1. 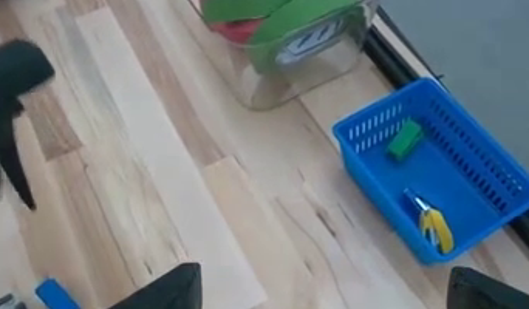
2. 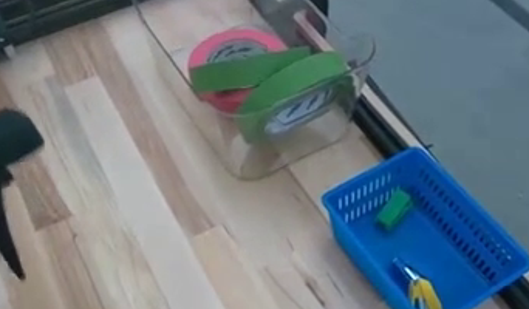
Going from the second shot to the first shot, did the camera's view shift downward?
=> yes
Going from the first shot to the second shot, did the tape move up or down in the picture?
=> down
